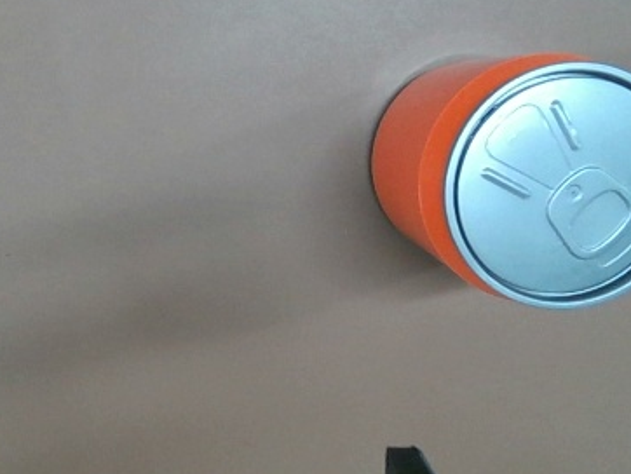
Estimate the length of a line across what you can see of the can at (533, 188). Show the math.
True span ~ 16.7 cm
Opposite edges: (533, 54), (533, 304)
Apparent span = 304 - 54 = 250 px
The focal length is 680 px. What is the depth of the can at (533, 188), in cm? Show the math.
Depth = focal length * true span / apparent span = 680 * 16.7 / 250 = 45.4 cm
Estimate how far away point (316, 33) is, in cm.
61.9
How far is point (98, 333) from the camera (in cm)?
67.4
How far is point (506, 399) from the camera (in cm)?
68.3
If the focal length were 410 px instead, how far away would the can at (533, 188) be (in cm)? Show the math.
Depth = focal length * true span / apparent span = 410 * 16.7 / 250 = 27.4 cm
